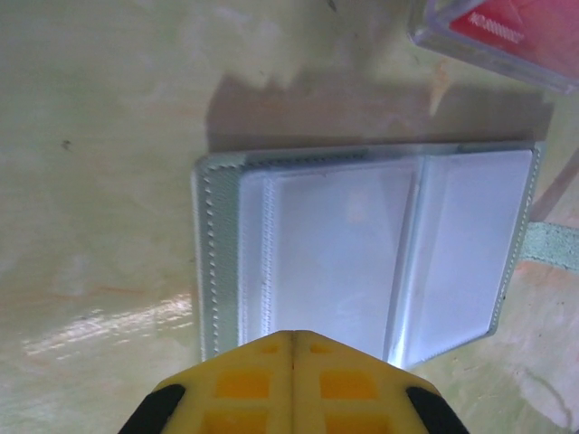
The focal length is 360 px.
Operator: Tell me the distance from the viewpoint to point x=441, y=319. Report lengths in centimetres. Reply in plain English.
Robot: Seen from the camera, point x=441, y=319 lies at a depth of 15.9 cm.
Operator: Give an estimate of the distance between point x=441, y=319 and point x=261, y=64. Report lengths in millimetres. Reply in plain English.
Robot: distance from point x=441, y=319 to point x=261, y=64 is roughly 132 mm
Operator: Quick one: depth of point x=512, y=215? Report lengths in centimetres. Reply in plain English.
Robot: Relative to the camera, point x=512, y=215 sits at a depth of 16.0 cm.
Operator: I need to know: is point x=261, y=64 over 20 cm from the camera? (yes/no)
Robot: No
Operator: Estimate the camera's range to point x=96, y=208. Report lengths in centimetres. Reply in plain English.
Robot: In this image, the depth of point x=96, y=208 is roughly 8.8 cm.
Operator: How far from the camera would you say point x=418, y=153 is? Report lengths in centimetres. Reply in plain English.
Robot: Measured from the camera, point x=418, y=153 is 12.6 cm away.
